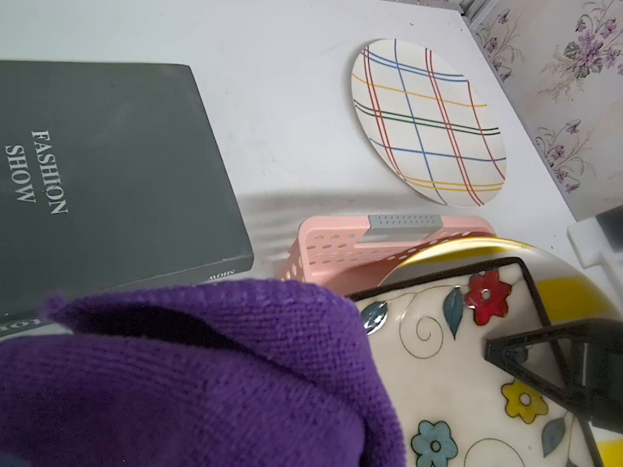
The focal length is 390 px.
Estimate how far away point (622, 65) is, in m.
0.617
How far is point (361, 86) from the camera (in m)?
0.500
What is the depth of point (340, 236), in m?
0.308
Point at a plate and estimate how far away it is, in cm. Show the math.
Pixel: (425, 118)
Edges: (366, 47), (489, 199)
Size in pixels = √((489 - 366)² + (199 - 47)²) = 196 px
Physical size ≈ 25.6 cm
Depth = focal length × physical size / size in pixels = 390 × 25.6 / 196 = 50.9 cm
